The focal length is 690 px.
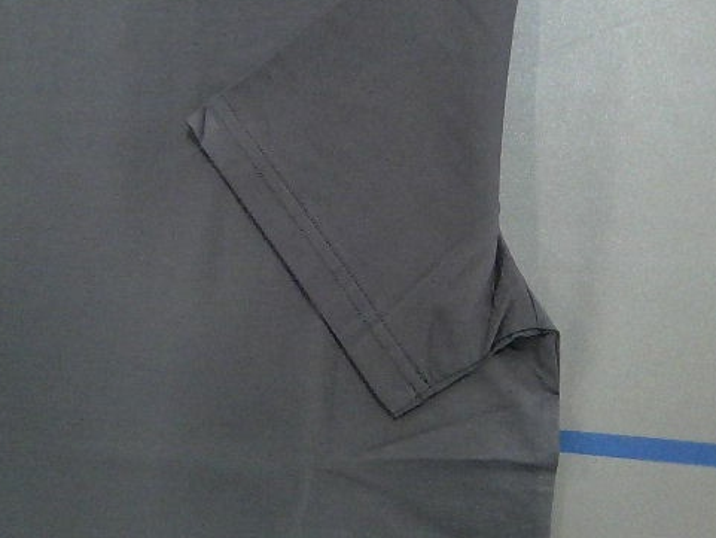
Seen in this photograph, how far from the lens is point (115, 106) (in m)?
0.344

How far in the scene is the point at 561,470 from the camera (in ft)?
1.007

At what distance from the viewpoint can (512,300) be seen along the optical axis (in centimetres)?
31.3

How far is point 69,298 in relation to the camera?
339 millimetres

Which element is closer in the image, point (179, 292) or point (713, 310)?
point (713, 310)

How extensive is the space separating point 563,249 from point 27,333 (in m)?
0.263

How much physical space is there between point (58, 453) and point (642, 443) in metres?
0.273

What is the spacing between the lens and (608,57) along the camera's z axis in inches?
12.52

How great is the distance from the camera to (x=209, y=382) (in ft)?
1.075

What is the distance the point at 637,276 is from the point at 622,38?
0.357 feet

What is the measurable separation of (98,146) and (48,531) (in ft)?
0.629

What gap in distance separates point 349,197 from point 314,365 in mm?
81

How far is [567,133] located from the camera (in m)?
0.318

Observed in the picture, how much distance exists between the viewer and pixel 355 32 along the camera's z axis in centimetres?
33.3

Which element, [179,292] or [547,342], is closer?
[547,342]

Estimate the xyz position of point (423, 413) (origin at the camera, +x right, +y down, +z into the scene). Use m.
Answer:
(0.030, 0.066, 0.316)

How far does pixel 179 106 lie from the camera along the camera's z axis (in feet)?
1.117

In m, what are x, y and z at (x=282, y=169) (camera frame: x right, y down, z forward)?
(-0.037, -0.048, 0.331)

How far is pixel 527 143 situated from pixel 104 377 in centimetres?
23.1

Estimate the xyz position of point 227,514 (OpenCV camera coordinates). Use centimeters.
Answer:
(-6.2, 11.6, 32.2)
